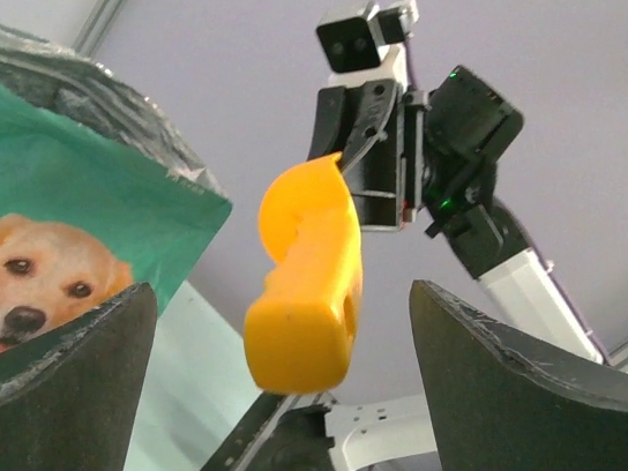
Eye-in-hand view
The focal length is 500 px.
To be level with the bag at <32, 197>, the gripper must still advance 10.8 cm.
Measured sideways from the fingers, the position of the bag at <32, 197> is 13.7 cm left.
